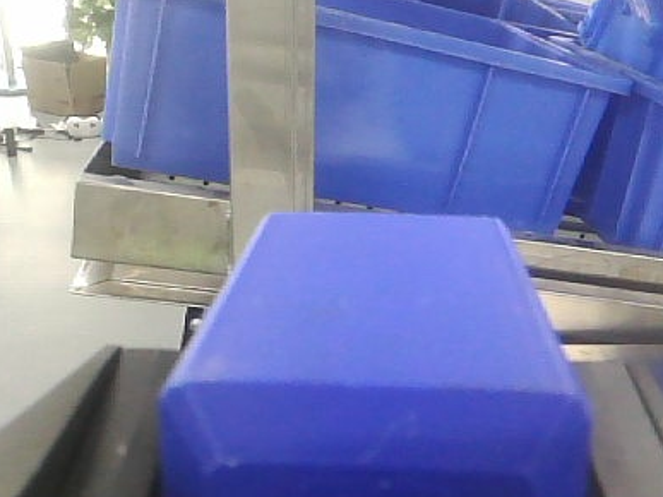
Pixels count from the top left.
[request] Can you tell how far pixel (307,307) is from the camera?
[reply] 9.7 cm
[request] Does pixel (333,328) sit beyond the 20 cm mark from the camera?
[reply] no
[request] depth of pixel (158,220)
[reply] 69.3 cm
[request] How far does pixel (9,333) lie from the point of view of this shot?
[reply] 211.3 cm
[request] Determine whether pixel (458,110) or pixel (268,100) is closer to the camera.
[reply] pixel (268,100)
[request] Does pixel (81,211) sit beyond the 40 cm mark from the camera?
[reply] yes
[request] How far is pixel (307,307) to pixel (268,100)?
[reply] 52.8 cm
